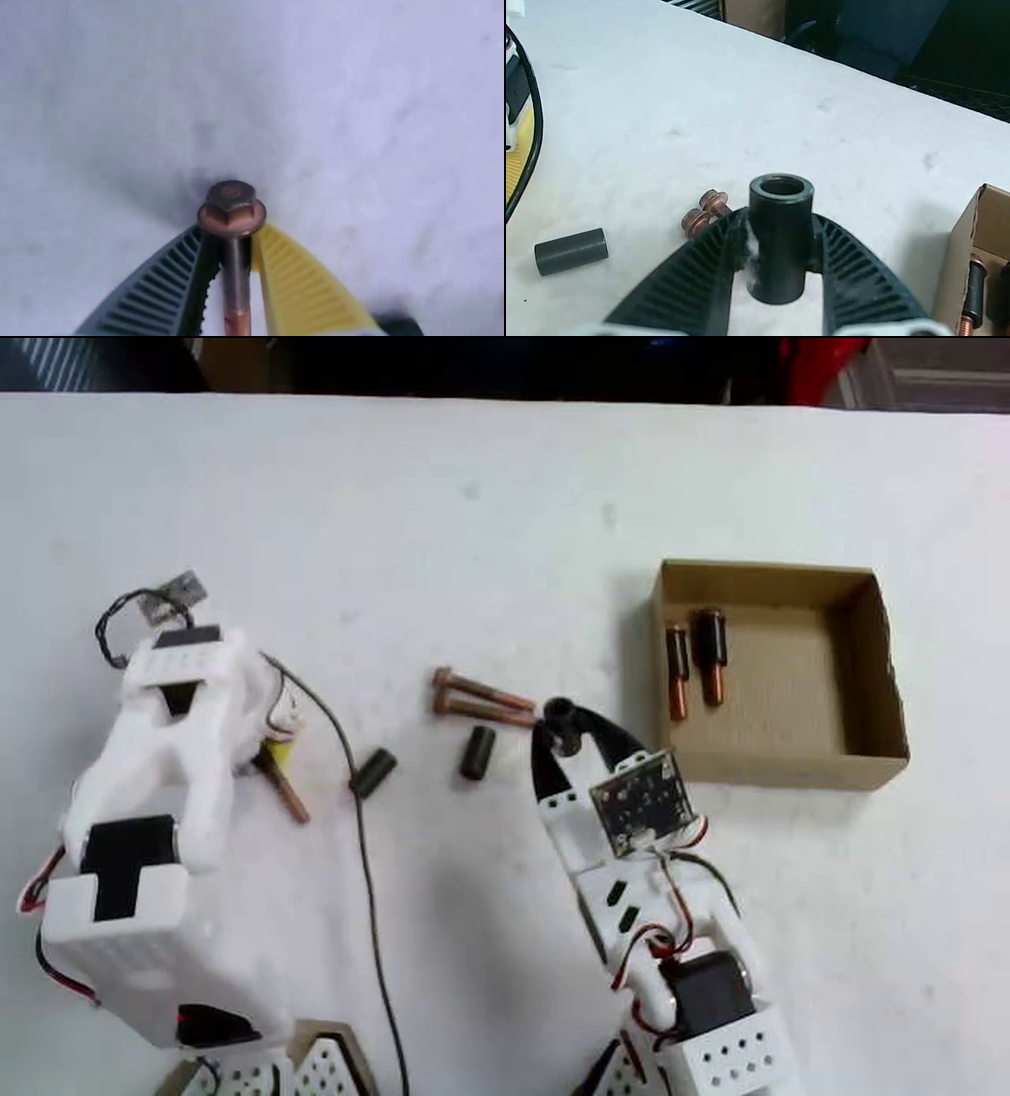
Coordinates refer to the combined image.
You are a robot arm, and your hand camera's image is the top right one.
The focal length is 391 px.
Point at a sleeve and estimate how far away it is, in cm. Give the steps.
Pixel: (782, 254)
Opposite edges: (774, 303), (785, 173)
Apparent size = √((785 - 774)² + (303 - 173)²) = 130 px
Real size ≈ 4.3 cm
Depth = focal length · real size / apparent size = 391 · 4.3 / 130 = 12.9 cm
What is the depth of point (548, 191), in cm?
25.8
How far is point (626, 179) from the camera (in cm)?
27.7
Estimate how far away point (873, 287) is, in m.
0.095
